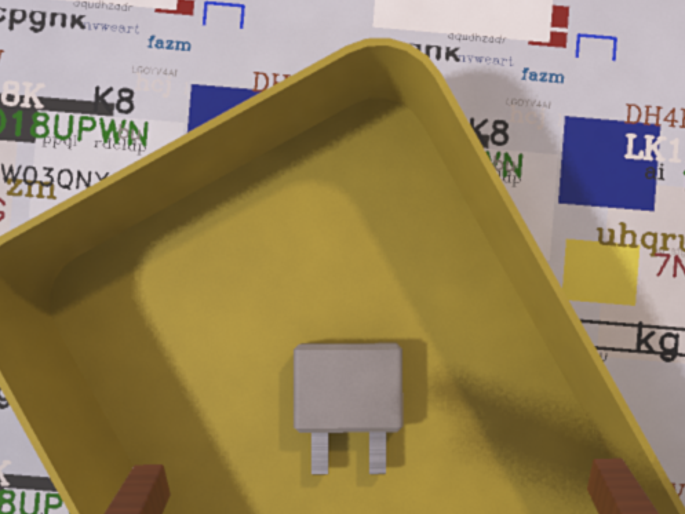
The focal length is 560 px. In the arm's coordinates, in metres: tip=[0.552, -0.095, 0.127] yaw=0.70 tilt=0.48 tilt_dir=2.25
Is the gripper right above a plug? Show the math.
Plug: pixel (348, 396)
Going straight down, the gripper lands at: (375, 417)
Error right in the image: about -0.010 m
Error up in the image: about 0.008 m
Image right, in the arm's axes = (cos(yaw), sin(yaw)) = (cos(0.70), sin(0.70)) = (0.765, 0.644)
Image up, in the arm's axes = (-sin(yaw), cos(yaw)) = (-0.644, 0.765)
Move = error right * image right + error up * image up = -0.010 * (0.765, 0.644) + 0.008 * (-0.644, 0.765) = (-0.013, 0.000) m
Goal = tip + move = (0.552, -0.095) + (-0.013, 0.000) = (0.539, -0.095) m
Distance to move = sqrt((-0.013)^2 + 0.000^2) = 0.013 m
Lined up (within 0.02 m)? 0.013 < 0.02, so yes
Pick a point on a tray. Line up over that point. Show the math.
Tray: pixel (273, 263)
Going straight down, the gripper lands at: (375, 417)
Error right in the image: about -0.040 m
Error up in the image: about 0.060 m
Image right, in the arm's axes = (cos(yaw), sin(yaw)) = (cos(0.70), sin(0.70)) = (0.765, 0.644)
Image up, in the arm's axes = (-sin(yaw), cos(yaw)) = (-0.644, 0.765)
Move = error right * image right + error up * image up = -0.040 * (0.765, 0.644) + 0.060 * (-0.644, 0.765) = (-0.069, 0.020) m
Goal = tip + move = (0.552, -0.095) + (-0.069, 0.020) = (0.483, -0.075) m
Distance to move = sqrt((-0.069)^2 + 0.020^2) = 0.072 m
Lined up to begin with (within 0.02 m)? 0.072 >= 0.02, so no
